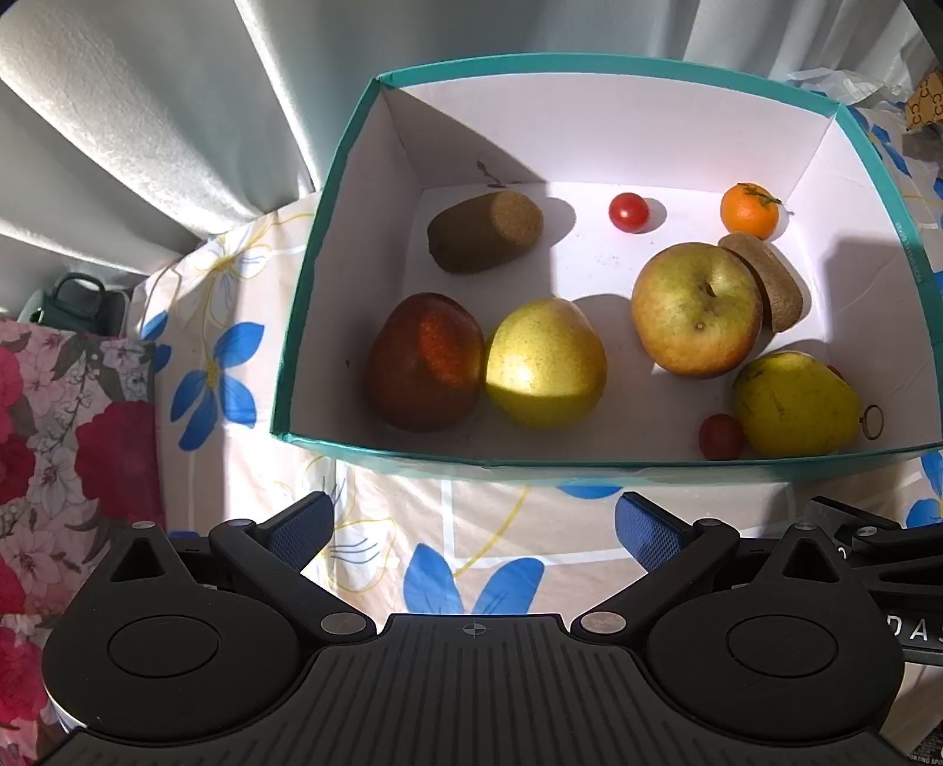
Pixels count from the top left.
Is the dark red apple near [425, 363] under 0.03 m wide? Write 1 for yes and 0 for no.
0
For the dark red apple near [425, 363] to reach the mandarin near [749, 211], which vertical direction in the image does it need to move?
Up
In the picture, would the dark red apple near [425, 363] be moved right or left to get to the green-red apple near [696, 310]?
Right
